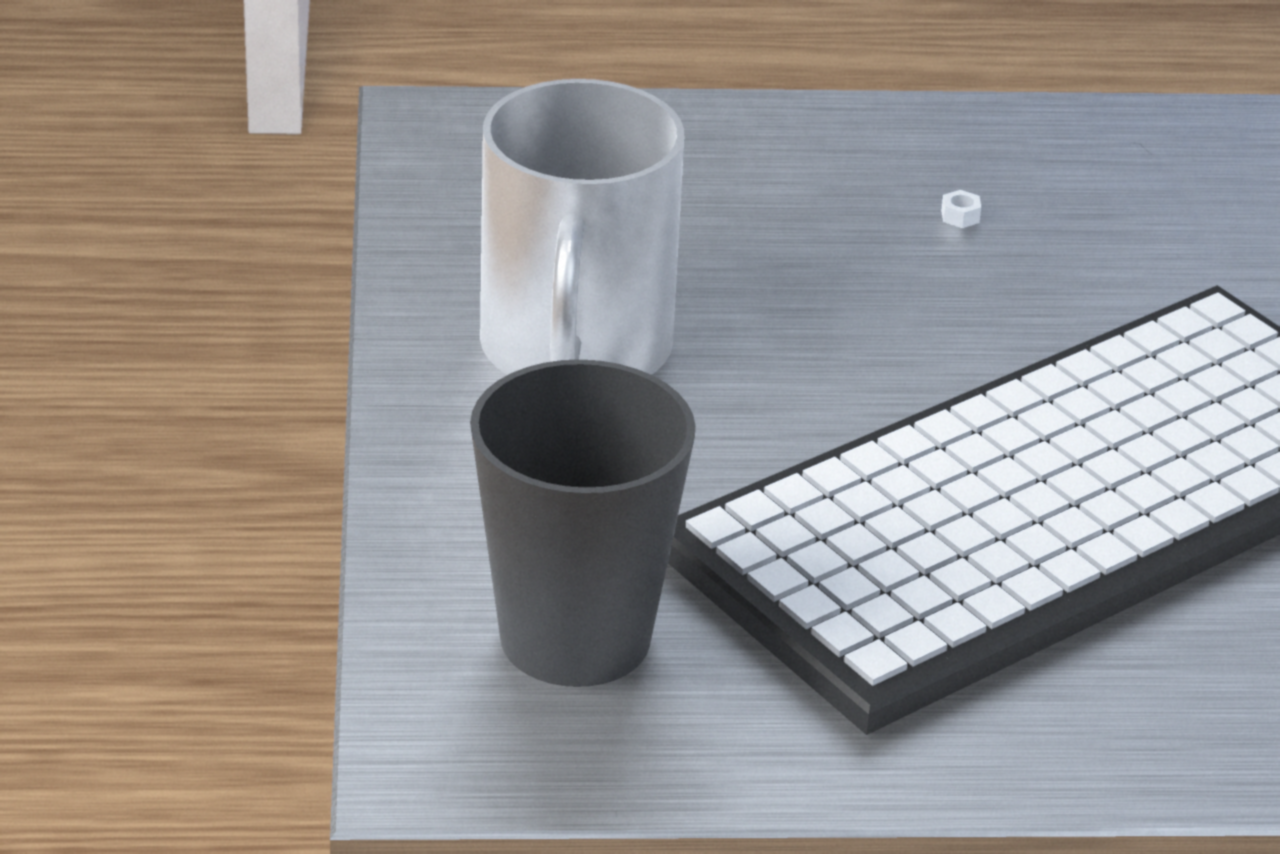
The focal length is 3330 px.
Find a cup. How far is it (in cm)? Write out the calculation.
Pixel: (579, 540)
Opposite edges: (573, 360), (618, 678)
Size in the image = sqrt((618 - 573)^2 + (678 - 360)^2) = 321 px
True size ≈ 11.7 cm
Distance = focal length * true size / size in the image = 3330 * 11.7 / 321 = 121.4 cm
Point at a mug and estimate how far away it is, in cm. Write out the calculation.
Pixel: (580, 235)
Opposite edges: (482, 226), (678, 228)
Size in the image = sqrt((678 - 482)^2 + (228 - 226)^2) = 196 px
True size ≈ 7.9 cm
Distance = focal length * true size / size in the image = 3330 * 7.9 / 196 = 134.2 cm
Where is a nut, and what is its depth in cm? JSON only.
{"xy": [961, 209], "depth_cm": 146.4}
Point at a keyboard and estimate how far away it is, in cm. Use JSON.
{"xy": [1005, 512], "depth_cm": 127.4}
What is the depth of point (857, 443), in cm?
131.1
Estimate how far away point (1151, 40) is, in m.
2.918
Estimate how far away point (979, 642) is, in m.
1.215
